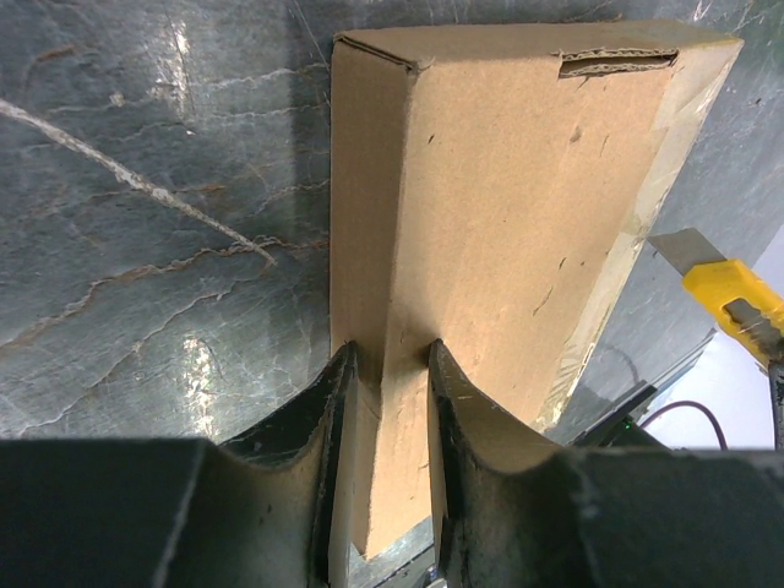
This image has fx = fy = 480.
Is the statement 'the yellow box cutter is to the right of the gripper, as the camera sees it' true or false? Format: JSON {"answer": "true"}
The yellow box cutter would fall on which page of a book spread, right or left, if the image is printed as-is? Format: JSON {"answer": "right"}
